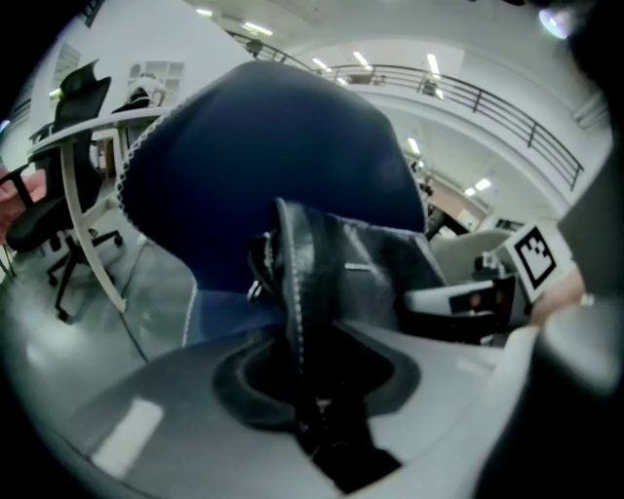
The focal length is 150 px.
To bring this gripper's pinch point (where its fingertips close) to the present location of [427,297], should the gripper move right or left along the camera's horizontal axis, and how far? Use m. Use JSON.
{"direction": "right", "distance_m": 0.104}

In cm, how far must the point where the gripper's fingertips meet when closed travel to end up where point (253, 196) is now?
15.3

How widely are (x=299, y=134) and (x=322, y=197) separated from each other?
0.087 m

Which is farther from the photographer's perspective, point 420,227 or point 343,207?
point 420,227

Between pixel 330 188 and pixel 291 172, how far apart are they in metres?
0.057

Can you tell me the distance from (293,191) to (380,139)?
172 millimetres

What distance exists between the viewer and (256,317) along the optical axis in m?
0.243

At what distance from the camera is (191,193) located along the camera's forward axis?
135 millimetres

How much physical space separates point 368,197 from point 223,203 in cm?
20.0

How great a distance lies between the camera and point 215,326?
0.685 ft

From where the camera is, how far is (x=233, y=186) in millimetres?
150

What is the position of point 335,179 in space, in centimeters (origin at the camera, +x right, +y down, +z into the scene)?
(3.1, -9.6, 18.9)

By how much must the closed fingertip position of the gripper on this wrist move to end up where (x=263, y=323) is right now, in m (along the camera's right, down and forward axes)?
(-0.097, 0.078, 0.129)

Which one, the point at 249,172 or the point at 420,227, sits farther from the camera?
the point at 420,227

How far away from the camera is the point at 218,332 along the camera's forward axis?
0.666 ft

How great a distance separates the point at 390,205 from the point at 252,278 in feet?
0.887

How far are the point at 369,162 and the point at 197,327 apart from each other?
39.1cm

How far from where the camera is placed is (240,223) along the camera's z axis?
0.181 metres

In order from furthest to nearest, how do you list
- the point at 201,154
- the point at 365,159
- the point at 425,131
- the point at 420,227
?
the point at 425,131, the point at 420,227, the point at 365,159, the point at 201,154

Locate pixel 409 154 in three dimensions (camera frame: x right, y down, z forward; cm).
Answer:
(214.2, -214.5, 261.8)

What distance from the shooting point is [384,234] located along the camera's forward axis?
6.14 inches

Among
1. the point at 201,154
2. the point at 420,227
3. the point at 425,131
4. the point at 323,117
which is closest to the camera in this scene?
the point at 201,154

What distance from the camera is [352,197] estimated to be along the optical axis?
0.204m

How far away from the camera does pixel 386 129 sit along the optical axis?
0.648ft

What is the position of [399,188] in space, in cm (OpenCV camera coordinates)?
(14.8, -10.6, 22.2)

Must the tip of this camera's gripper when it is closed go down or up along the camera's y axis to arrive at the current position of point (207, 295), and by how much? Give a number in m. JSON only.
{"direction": "down", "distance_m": 0.035}

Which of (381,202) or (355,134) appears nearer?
(355,134)
